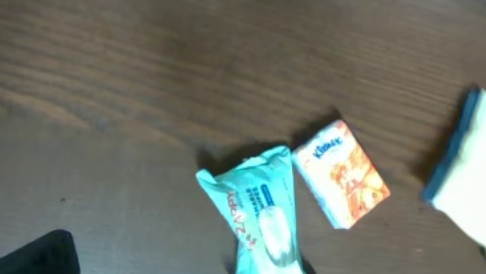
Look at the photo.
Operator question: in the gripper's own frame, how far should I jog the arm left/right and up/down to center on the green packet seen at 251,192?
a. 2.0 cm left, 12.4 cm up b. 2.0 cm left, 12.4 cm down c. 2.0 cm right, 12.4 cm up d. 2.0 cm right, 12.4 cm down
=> b
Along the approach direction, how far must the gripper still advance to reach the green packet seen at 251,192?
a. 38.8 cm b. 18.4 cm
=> b
